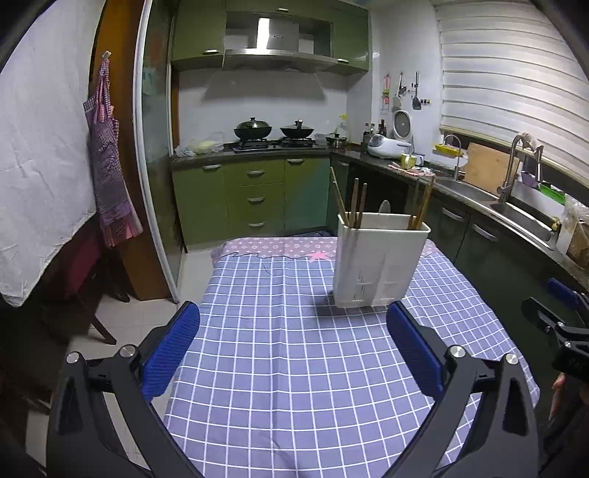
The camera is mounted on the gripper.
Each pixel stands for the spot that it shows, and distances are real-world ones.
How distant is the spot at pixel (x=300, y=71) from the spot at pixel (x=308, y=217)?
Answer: 149 cm.
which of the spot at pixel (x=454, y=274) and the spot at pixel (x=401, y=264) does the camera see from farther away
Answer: The spot at pixel (x=454, y=274).
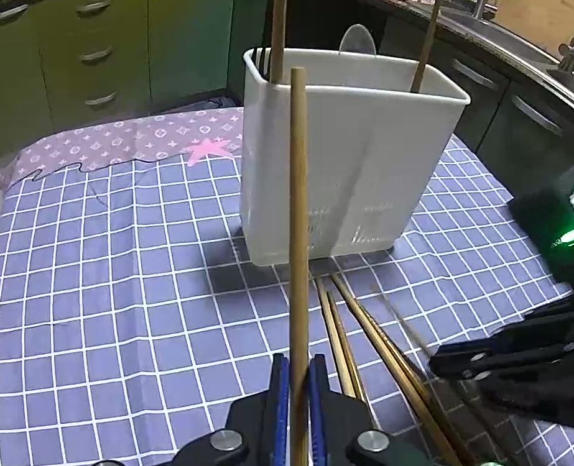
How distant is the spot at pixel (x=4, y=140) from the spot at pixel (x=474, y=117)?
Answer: 177 cm.
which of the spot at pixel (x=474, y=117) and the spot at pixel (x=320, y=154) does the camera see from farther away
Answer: The spot at pixel (x=474, y=117).
